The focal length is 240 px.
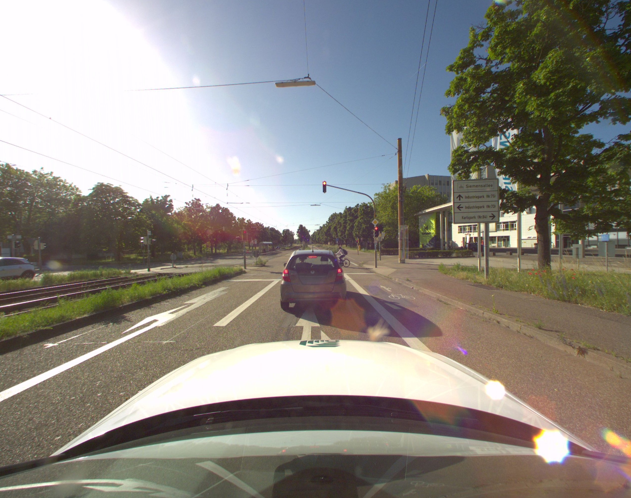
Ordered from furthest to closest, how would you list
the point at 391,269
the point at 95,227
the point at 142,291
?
1. the point at 95,227
2. the point at 391,269
3. the point at 142,291

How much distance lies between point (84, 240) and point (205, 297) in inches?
1575

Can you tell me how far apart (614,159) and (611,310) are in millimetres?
6006

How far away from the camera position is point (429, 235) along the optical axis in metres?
49.4

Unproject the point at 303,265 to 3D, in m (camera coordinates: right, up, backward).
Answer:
(-0.37, -0.51, -7.51)

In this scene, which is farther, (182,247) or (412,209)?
(182,247)

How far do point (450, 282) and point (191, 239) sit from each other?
56.7 m

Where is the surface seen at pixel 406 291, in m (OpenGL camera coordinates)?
(3.24, -1.50, -8.66)

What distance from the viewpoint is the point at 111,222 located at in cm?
3676

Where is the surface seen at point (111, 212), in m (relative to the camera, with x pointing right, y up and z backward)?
(-31.01, 5.54, -37.10)

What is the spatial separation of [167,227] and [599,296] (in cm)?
6067

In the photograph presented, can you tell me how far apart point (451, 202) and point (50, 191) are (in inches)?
2400

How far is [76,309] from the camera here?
5.55m

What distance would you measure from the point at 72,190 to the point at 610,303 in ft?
224

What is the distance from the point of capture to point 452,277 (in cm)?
1108

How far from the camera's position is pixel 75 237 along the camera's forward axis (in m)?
35.8

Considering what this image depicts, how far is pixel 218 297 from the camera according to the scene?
26.0 ft

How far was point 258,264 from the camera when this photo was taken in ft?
74.5

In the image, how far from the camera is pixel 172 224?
174 feet

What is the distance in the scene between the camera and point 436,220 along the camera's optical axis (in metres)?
47.7

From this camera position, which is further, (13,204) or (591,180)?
(13,204)

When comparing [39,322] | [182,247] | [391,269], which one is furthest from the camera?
[182,247]

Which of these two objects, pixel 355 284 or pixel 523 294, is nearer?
pixel 523 294
